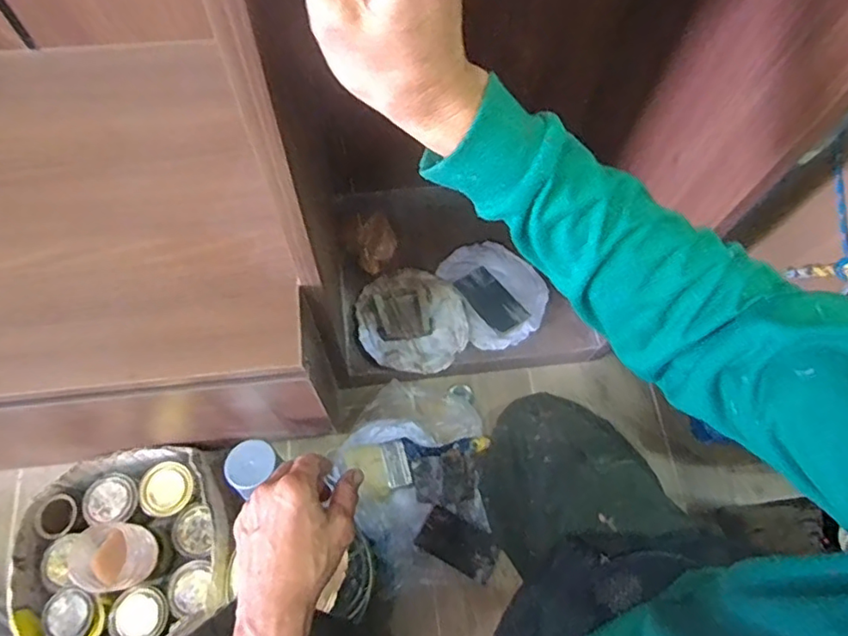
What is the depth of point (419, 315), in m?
0.90
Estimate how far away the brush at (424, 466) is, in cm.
88.7
